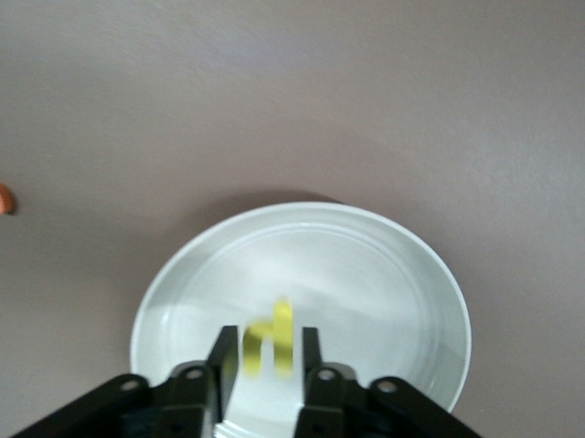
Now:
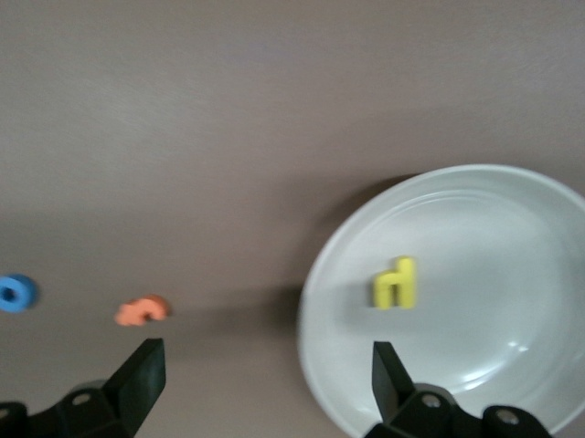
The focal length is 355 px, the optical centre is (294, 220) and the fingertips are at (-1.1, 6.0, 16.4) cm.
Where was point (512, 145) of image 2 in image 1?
[435, 222]
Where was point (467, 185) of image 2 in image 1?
[378, 237]
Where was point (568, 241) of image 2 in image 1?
[437, 333]
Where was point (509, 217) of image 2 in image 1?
[400, 286]
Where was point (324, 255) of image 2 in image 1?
[209, 231]
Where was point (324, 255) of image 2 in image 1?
[209, 230]
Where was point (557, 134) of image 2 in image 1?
[476, 233]
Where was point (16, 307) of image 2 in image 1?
out of view
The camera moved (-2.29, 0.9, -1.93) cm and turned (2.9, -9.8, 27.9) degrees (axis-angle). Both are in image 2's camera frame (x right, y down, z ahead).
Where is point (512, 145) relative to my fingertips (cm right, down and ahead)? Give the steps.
Match in image 1: (435, 222)
Lens distortion: small, but the shift is too small to rely on once the turn is undone
Depth by eye ≈ 21.6 cm
Right of the camera = (x - centre x) * depth / focal length = (512 - 294) * 21.6 / 355 = 13.3 cm
Down from the camera = (y - centre y) * depth / focal length = (145 - 220) * 21.6 / 355 = -4.6 cm
Offset = (right, down, depth) - fingertips = (13.3, -4.6, 21.6) - (-1.1, 6.0, 16.4) = (14.4, -10.6, 5.2) cm
Would closing now pinch that exact spot? no
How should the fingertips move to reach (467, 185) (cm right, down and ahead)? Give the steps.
Match in image 1: (378, 237)
Lens distortion: small, but the shift is too small to rely on once the turn is undone
Depth by eye ≈ 21.0 cm
Right of the camera = (x - centre x) * depth / focal length = (467 - 294) * 21.0 / 355 = 10.2 cm
Down from the camera = (y - centre y) * depth / focal length = (185 - 220) * 21.0 / 355 = -2.1 cm
Offset = (right, down, depth) - fingertips = (10.2, -2.1, 21.0) - (-1.1, 6.0, 16.4) = (11.3, -8.1, 4.6) cm
Would closing now pinch that exact spot? no
